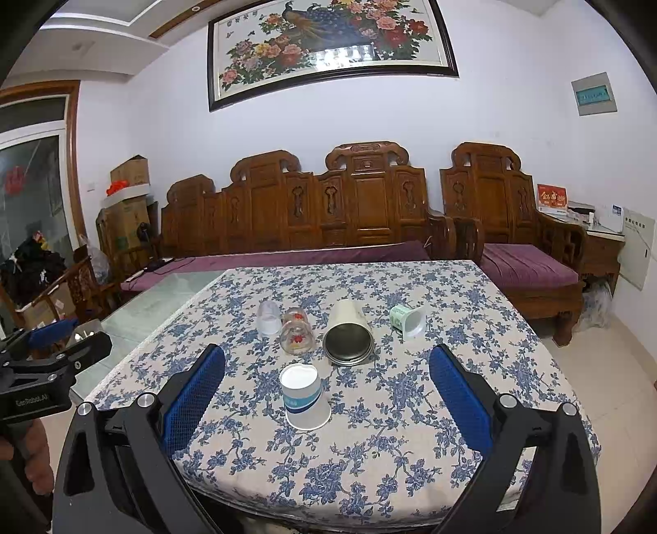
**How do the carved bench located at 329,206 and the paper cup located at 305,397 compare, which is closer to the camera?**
The paper cup

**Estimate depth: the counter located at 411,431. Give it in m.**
0.3 meters

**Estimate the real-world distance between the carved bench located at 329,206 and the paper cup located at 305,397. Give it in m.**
1.4 meters

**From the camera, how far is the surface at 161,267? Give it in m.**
1.6 meters

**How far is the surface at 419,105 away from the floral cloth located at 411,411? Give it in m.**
1.7 meters

